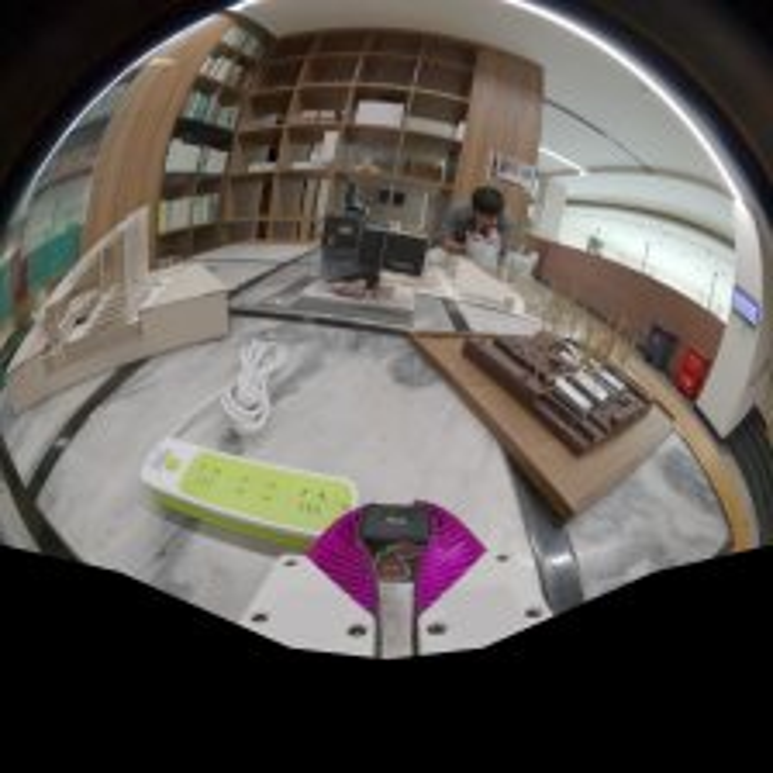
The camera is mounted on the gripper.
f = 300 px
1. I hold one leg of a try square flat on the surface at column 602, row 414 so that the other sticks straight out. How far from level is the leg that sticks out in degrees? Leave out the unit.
89
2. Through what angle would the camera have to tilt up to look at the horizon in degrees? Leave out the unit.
32
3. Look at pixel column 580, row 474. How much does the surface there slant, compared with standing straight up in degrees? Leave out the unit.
90
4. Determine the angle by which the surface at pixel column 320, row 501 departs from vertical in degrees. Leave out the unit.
89
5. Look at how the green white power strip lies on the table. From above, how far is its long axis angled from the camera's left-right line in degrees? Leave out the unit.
2
